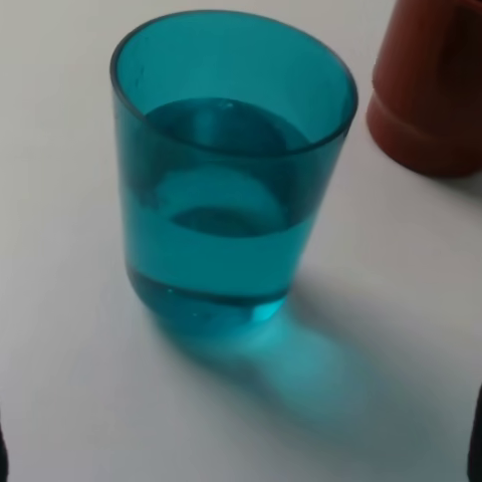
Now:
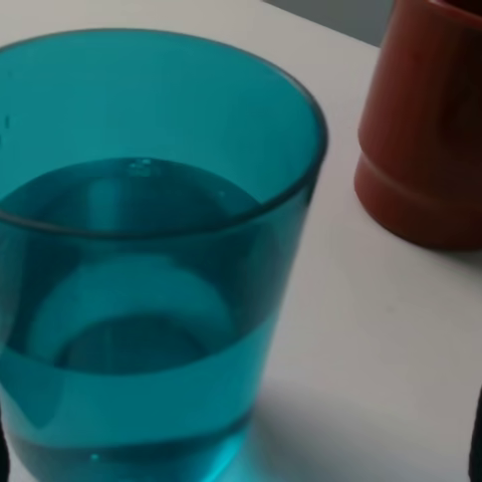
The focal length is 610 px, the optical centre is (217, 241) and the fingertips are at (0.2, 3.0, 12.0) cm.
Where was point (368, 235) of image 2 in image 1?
[376, 163]
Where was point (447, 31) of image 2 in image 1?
[444, 6]
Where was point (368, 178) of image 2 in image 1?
[377, 115]
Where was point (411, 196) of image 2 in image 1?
[412, 132]
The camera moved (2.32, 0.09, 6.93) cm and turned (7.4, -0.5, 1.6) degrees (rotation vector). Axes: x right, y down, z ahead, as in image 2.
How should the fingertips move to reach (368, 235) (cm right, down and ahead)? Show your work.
In image 1: (376, 163)
Lens distortion: small, but the shift is too small to rely on once the turn is undone
Depth by eye ~ 24.6 cm
Right of the camera = (x - centre x) * depth / focal length = (368 - 217) * 24.6 / 610 = 6.1 cm
Down from the camera = (y - centre y) * depth / focal length = (235 - 241) * 24.6 / 610 = -0.2 cm
From the fingertips = (right, down, depth) - fingertips = (6.1, -0.2, 24.6) - (0.2, 3.0, 12.0) = (5.9, -3.2, 12.6) cm
Between the fingers? no
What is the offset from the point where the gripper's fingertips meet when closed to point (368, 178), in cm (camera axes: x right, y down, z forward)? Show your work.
In image 1: (377, 115)
Lens distortion: small, but the shift is too small to rely on once the turn is undone
Depth by eye ~ 25.3 cm
Right of the camera = (x - centre x) * depth / focal length = (368 - 217) * 25.3 / 610 = 6.3 cm
Down from the camera = (y - centre y) * depth / focal length = (178 - 241) * 25.3 / 610 = -2.6 cm
From the fingertips = (right, down, depth) - fingertips = (6.3, -2.6, 25.3) - (0.2, 3.0, 12.0) = (6.1, -5.6, 13.3) cm
Between the fingers? no
